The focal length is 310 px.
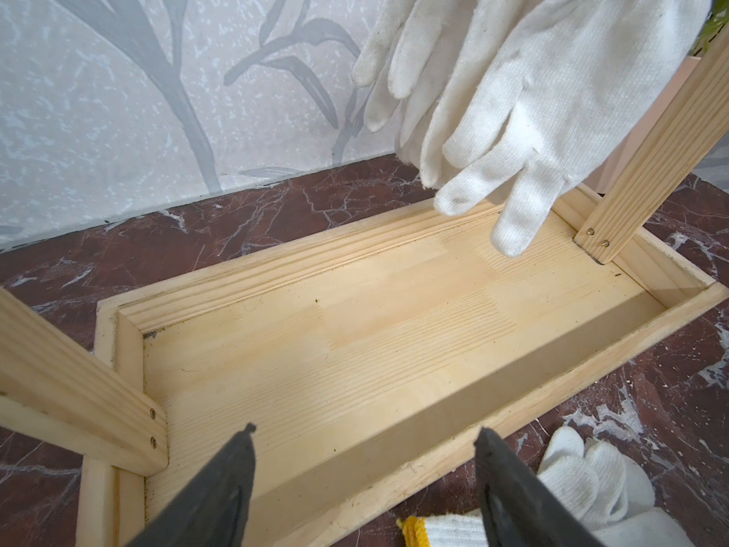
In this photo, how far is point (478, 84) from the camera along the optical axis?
0.21m

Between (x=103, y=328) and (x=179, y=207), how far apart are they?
21.9cm

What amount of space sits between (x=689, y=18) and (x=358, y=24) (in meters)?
0.37

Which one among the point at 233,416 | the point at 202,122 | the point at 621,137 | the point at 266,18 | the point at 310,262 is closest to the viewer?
the point at 621,137

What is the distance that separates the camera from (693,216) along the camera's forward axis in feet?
1.51

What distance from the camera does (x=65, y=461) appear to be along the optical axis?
0.24m

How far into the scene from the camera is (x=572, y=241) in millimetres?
411

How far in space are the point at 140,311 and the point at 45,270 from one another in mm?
184

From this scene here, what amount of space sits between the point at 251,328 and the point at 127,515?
15.5cm

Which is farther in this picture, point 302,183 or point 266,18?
point 302,183

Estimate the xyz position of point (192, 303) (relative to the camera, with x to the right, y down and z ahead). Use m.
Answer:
(-0.174, 0.028, 0.309)

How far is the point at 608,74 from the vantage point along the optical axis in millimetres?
167

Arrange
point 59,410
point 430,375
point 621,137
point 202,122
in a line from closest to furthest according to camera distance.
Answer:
point 59,410 < point 621,137 < point 430,375 < point 202,122

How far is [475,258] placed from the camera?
387 mm

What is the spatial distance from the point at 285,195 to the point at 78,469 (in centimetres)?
34.8

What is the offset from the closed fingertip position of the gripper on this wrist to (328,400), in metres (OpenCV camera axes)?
(-0.033, 0.057, 0.181)

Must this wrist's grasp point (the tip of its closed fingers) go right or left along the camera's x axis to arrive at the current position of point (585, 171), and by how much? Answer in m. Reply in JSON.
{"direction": "right", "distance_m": 0.136}

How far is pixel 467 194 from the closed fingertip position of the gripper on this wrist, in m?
0.18

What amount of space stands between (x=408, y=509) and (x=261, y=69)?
0.48 m

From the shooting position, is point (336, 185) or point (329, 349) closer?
point (329, 349)

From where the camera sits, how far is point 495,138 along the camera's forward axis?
204 millimetres

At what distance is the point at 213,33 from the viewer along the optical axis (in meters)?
0.36

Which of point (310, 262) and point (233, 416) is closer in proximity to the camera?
point (233, 416)

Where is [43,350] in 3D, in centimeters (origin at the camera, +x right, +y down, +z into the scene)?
(-16.3, 3.7, 15.5)

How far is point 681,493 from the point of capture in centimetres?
25.2

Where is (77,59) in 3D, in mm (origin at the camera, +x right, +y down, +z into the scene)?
(-305, -213, 323)

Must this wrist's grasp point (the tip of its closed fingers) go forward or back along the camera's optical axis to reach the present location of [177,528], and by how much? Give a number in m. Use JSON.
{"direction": "back", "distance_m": 0.033}
